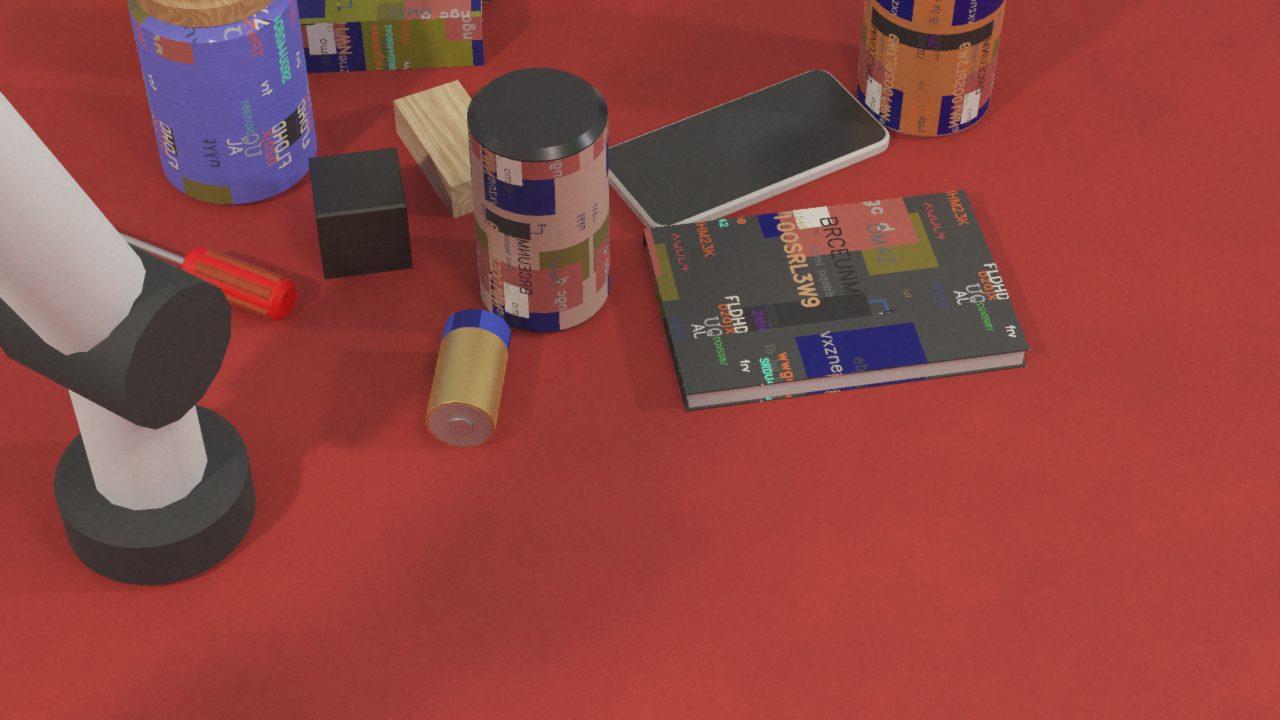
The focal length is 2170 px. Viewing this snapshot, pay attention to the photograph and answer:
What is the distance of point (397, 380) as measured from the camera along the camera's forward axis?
1061 mm

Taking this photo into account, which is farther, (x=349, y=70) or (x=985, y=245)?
(x=349, y=70)

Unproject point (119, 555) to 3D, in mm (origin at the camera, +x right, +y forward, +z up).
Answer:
(-229, 957, -86)

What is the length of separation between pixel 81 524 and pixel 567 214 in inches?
10.35

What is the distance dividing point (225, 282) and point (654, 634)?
0.958 feet

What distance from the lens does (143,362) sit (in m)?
0.88

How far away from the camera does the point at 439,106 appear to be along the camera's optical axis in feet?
3.83

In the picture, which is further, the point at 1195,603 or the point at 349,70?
the point at 349,70

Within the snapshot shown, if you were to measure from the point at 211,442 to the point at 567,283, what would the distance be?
0.620ft

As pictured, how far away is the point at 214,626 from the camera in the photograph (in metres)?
0.96

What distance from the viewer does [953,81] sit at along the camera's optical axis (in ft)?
3.78

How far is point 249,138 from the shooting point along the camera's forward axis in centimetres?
110.9

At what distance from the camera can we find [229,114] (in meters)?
1.09

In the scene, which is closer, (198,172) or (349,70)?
(198,172)

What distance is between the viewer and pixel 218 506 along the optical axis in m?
0.96

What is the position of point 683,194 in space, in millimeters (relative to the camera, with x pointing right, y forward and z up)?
(23, 1141, 87)

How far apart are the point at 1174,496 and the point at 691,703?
25.4 cm
